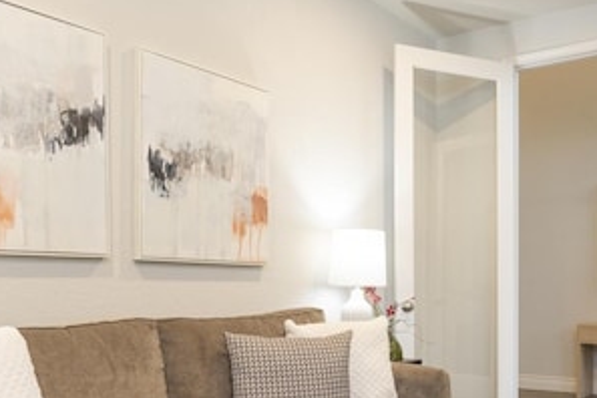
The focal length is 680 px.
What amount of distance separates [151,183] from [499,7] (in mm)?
2494

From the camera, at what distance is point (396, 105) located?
154 inches

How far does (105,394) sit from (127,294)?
0.69 m

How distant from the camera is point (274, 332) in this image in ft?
9.59

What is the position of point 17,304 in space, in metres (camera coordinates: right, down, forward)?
(-0.96, 0.38, 2.56)

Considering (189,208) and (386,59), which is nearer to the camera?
(189,208)

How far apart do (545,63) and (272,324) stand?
2.47 m

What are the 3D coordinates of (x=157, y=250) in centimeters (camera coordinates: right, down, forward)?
(-57, 22, 296)

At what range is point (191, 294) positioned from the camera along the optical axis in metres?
3.12

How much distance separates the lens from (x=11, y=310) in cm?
254

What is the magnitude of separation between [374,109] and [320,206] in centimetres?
82

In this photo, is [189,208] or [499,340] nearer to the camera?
[189,208]

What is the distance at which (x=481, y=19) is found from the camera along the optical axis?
4.43 metres

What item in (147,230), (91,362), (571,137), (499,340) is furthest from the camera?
(571,137)

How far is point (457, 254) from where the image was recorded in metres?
4.02

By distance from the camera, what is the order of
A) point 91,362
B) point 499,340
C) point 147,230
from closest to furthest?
point 91,362
point 147,230
point 499,340

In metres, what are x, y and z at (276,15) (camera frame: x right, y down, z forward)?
(-0.09, -0.92, 3.68)

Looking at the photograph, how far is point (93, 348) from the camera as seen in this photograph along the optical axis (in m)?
2.33

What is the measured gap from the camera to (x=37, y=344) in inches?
87.8

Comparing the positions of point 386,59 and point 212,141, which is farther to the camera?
point 386,59

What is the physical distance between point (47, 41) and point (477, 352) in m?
2.73

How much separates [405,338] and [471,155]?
120cm

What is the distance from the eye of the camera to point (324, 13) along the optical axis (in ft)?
13.0
